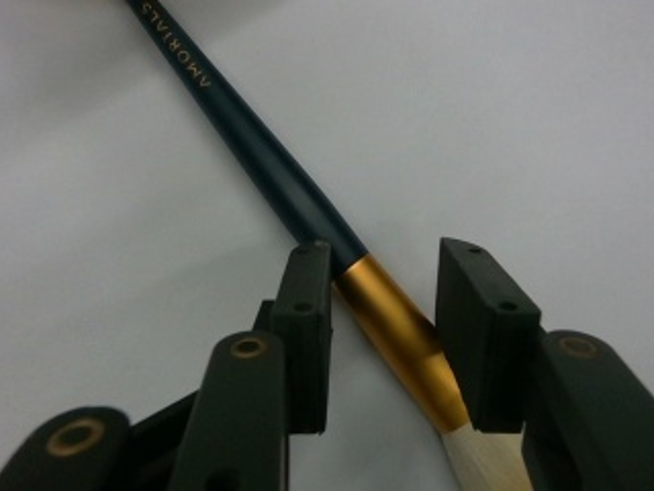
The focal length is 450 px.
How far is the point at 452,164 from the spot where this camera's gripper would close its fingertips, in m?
0.04

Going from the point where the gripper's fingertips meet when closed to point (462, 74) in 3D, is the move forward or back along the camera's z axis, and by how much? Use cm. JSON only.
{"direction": "forward", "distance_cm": 1.9}

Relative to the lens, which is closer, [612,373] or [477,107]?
[612,373]

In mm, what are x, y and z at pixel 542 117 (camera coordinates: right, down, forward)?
(65, -39, 131)

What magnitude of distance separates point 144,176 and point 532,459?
0.11 m

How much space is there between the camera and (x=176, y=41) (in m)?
0.12

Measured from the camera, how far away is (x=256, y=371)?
0.06 metres

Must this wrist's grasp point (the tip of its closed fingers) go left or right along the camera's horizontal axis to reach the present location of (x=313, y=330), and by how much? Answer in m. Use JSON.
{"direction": "left", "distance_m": 0.017}

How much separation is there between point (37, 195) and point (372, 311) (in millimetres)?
88

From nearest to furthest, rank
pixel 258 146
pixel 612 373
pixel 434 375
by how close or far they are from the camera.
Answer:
1. pixel 612 373
2. pixel 434 375
3. pixel 258 146

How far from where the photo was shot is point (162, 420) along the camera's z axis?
64 mm

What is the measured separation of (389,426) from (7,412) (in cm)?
8.7

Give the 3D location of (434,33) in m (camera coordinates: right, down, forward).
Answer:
(0.033, -0.065, 0.134)

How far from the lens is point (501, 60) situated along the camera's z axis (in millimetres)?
134

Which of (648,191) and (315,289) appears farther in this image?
(648,191)

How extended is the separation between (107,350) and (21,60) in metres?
0.08

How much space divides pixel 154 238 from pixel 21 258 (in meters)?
0.03

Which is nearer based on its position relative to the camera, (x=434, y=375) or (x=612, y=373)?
(x=612, y=373)

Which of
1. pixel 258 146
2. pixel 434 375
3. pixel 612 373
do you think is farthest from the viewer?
pixel 258 146

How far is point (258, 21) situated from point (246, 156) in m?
0.04

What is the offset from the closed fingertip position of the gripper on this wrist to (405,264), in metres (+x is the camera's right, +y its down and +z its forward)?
(0.006, -0.002, 0.005)

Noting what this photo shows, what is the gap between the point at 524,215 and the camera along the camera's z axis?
0.405 ft

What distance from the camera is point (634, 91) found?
0.14 m

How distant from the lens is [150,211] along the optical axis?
0.12m

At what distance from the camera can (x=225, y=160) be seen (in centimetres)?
11.9

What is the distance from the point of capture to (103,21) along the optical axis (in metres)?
0.12

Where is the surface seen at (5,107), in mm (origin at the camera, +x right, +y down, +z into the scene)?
(-82, -35, 117)
